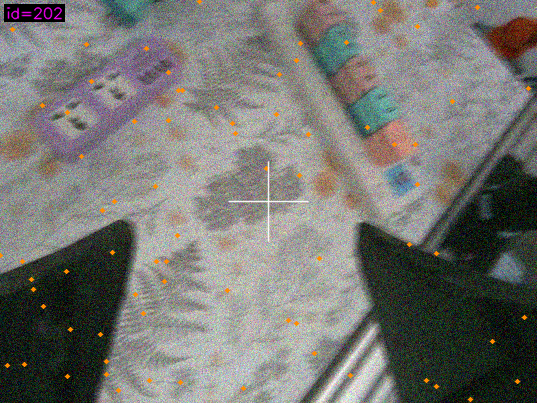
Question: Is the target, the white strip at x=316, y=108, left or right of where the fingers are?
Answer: Right.

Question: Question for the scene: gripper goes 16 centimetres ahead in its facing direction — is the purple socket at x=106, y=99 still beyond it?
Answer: Yes.

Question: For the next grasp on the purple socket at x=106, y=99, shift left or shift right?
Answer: Left.

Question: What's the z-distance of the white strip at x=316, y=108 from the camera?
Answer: 43.3 centimetres.

